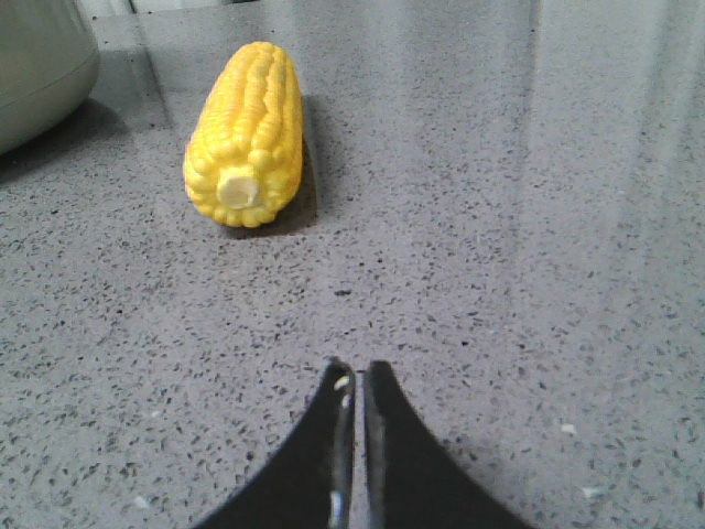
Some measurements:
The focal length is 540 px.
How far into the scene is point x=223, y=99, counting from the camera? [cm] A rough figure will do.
24 centimeters
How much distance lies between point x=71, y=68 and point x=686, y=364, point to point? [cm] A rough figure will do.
35 centimeters
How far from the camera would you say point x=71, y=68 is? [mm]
333 millimeters
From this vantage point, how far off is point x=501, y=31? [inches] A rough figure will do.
17 inches
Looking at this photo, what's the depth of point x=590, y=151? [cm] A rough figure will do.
27 centimeters
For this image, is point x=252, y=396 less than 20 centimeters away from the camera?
yes
